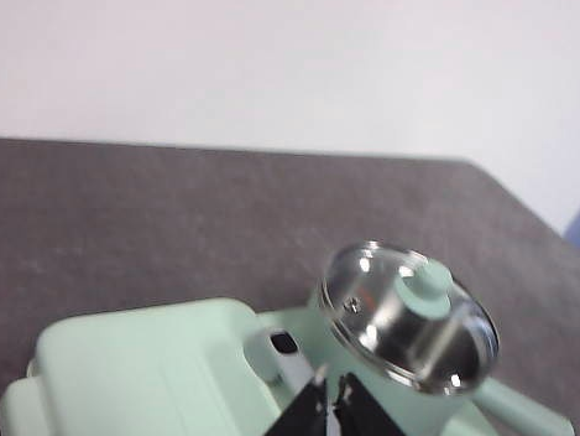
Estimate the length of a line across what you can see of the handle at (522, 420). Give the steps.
Real size ≈ 2.7 cm
Endpoints: (516, 431), (533, 402)
Size in pixels = sqrt((533 - 516)^2 + (431 - 402)^2) = 34 px
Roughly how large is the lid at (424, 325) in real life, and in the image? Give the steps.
Real size ≈ 15.1 cm
Endpoints: (324, 275), (494, 360)
Size in pixels = sqrt((494 - 324)^2 + (360 - 275)^2) = 190 px
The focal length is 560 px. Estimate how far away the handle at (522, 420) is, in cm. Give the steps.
Depth = focal length * real size / size in pixels = 560 * 2.7 / 34 = 44.5 cm
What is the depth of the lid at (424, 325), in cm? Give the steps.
Depth = focal length * real size / size in pixels = 560 * 15.1 / 190 = 44.5 cm
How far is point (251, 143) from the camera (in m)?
0.873
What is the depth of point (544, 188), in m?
1.491
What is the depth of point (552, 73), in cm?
116.1
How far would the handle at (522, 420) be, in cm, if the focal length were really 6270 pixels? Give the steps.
Depth = focal length * real size / size in pixels = 6270 * 2.7 / 34 = 497.9 cm
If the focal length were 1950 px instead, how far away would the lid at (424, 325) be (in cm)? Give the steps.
Depth = focal length * real size / size in pixels = 1950 * 15.1 / 190 = 155.0 cm
